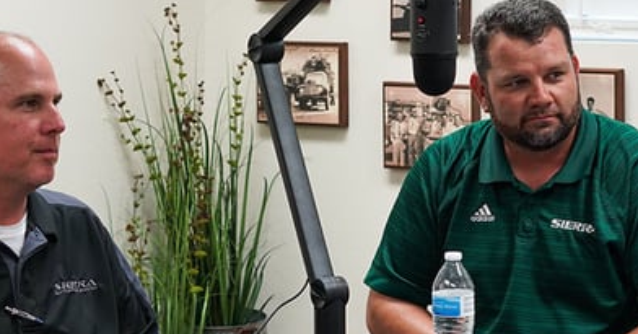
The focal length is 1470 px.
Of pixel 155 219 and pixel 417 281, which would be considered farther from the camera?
pixel 155 219

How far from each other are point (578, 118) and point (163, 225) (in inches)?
67.9

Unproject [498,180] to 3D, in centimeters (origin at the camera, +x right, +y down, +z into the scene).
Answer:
(37, 3, 299)

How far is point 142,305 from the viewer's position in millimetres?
2851

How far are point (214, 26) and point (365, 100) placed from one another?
57 centimetres

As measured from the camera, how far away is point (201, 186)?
4426mm

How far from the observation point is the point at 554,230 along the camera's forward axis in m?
2.93

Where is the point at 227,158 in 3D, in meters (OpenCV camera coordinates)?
(-0.28, -0.03, 4.60)

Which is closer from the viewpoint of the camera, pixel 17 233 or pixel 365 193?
pixel 17 233

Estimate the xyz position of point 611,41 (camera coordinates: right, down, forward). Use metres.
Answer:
(0.82, -0.35, 4.05)

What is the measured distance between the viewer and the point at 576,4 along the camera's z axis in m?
4.14

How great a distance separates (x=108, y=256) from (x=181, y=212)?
1.55 m

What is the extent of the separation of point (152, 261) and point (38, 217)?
172cm

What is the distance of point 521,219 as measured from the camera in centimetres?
296

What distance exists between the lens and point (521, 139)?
116 inches

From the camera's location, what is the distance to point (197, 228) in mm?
4383

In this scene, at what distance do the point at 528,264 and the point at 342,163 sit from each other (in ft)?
5.25

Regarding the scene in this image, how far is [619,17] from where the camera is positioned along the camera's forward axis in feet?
13.5

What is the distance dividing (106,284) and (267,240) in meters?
1.86

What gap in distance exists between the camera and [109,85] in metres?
4.25

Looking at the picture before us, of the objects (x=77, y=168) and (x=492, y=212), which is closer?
(x=492, y=212)
